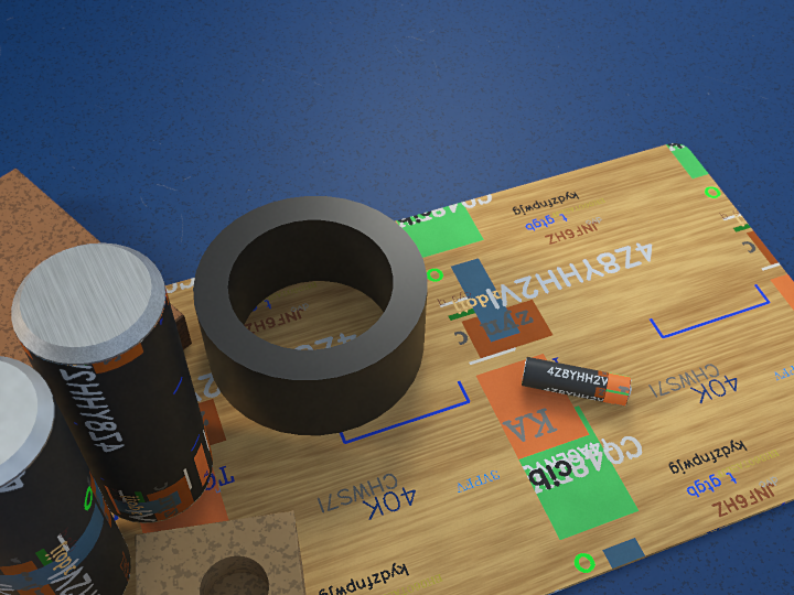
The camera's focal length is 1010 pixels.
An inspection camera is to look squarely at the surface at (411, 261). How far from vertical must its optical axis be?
Approximately 0 degrees
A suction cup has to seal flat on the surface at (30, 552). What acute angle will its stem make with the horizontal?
Approximately 0 degrees
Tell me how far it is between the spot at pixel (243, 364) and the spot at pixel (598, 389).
Approximately 16.6cm
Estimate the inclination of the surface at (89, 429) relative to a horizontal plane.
Approximately 90 degrees
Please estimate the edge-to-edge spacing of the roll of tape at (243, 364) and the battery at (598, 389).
Approximately 5.0cm
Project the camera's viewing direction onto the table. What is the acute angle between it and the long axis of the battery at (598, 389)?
Approximately 78 degrees
